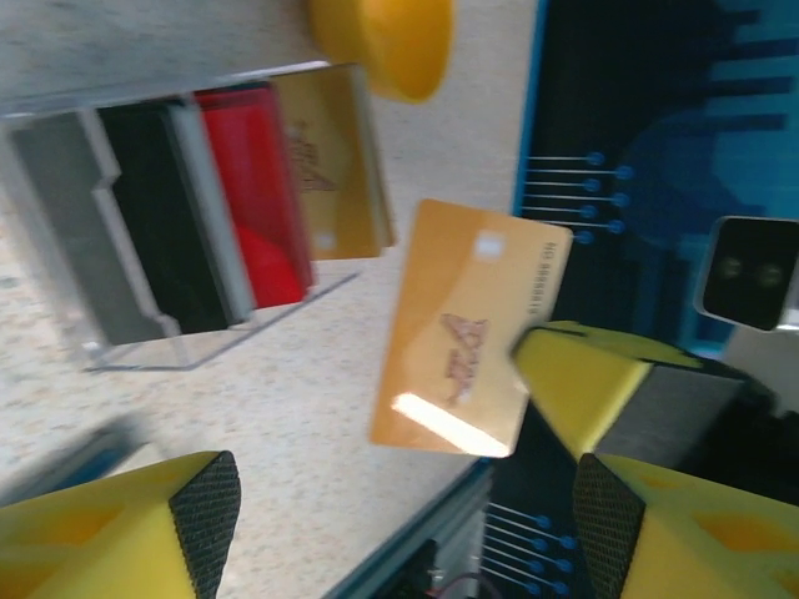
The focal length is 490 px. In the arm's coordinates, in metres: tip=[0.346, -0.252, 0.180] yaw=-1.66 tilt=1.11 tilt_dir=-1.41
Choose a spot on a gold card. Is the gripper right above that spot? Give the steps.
Gold card: at (465, 335)
Spot straight below the gripper: left of the picture
Error right in the picture ≈ 0.076 m
Error up in the picture ≈ 0.003 m
Picture right, in the arm's axes = (cos(yaw), sin(yaw)) = (cos(-1.66), sin(-1.66)) = (-0.089, -0.996)
Picture up, in the arm's axes = (-sin(yaw), cos(yaw)) = (0.996, -0.089)
Move = error right * picture right + error up * picture up = 0.076 * (-0.089, -0.996) + 0.003 * (0.996, -0.089) = (-0.004, -0.076) m
New position = tip + move = (0.346, -0.252) + (-0.004, -0.076) = (0.342, -0.328) m
Distance to move = sqrt((-0.004)^2 + (-0.076)^2) = 0.076 m
Lined up (within 0.02 m)? 0.076 >= 0.02, so no
